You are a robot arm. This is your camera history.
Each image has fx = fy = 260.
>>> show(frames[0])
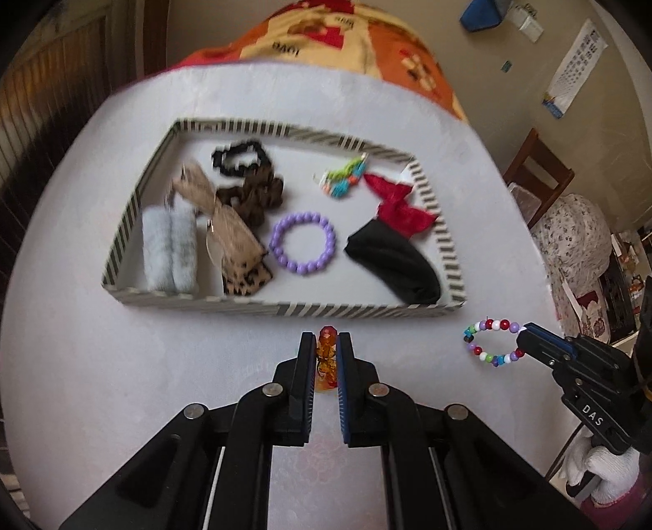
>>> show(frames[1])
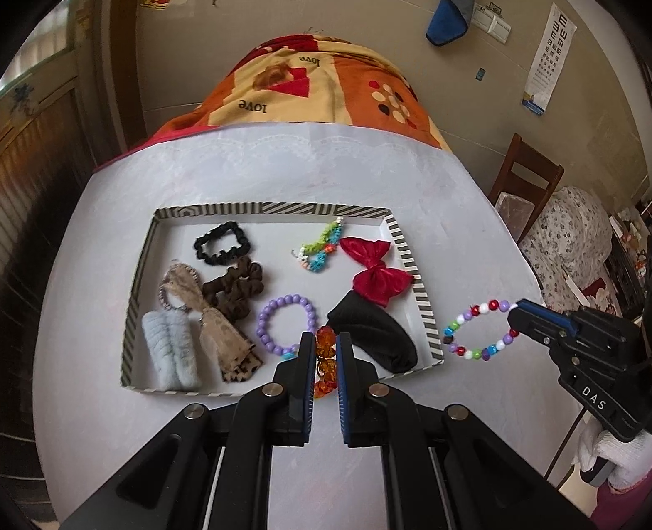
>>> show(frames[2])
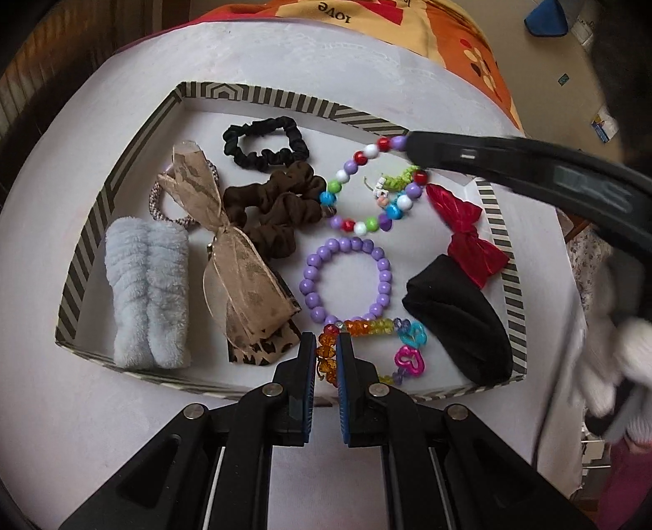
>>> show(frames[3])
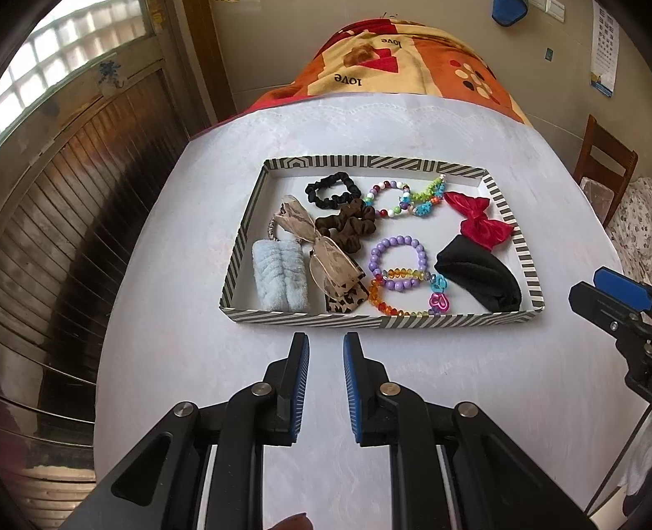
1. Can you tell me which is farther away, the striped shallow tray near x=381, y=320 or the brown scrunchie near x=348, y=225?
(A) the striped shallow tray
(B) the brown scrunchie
B
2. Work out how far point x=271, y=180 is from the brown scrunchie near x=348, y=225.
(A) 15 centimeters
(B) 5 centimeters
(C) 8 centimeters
A
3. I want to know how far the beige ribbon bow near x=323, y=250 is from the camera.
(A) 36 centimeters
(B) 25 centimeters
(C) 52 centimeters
B
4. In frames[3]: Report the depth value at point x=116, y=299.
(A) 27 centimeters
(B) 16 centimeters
A
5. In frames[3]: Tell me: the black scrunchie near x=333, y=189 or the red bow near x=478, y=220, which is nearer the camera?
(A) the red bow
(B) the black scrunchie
A
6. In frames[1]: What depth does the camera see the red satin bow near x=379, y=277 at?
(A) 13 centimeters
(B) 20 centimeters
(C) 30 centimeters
C
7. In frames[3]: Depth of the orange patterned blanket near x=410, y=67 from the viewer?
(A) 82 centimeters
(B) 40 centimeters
B
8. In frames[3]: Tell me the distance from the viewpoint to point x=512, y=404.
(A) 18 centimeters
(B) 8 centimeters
A
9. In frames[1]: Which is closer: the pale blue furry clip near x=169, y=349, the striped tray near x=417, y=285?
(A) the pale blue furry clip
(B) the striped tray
A
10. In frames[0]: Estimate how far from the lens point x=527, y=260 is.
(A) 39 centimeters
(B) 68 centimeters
A
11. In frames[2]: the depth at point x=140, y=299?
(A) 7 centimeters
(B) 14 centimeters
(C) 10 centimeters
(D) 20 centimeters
C
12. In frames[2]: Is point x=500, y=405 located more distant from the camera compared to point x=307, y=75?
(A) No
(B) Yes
A
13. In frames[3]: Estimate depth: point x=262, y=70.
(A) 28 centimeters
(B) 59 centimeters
B
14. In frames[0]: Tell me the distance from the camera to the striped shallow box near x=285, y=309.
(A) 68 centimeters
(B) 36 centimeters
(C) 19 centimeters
C
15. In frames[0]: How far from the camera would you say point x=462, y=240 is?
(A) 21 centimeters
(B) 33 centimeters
B
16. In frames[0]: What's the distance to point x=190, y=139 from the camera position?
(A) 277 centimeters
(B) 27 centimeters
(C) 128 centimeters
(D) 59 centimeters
B
